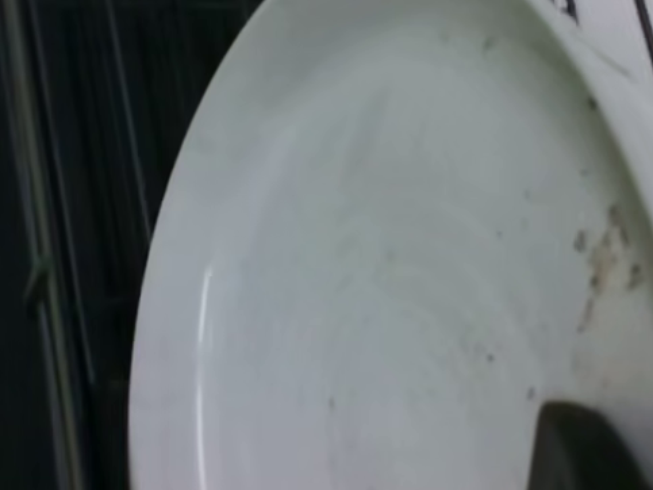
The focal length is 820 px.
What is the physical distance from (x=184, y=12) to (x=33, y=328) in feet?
0.526

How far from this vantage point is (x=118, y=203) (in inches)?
13.65

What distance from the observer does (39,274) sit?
12.83 inches

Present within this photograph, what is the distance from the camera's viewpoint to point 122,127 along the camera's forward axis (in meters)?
0.356

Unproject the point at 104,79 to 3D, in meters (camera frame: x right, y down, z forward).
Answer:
(-0.096, -0.072, 0.356)

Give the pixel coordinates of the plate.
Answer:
(425,316)

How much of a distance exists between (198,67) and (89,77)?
50mm

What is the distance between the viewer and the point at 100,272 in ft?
1.104

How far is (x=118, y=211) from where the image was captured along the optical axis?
0.346 m

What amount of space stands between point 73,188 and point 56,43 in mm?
64

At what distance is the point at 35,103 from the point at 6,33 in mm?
32

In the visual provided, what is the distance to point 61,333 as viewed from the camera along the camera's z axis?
325 mm

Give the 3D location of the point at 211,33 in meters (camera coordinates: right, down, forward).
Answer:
(-0.054, -0.099, 0.385)

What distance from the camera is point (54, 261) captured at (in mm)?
329

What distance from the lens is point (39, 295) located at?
324 mm
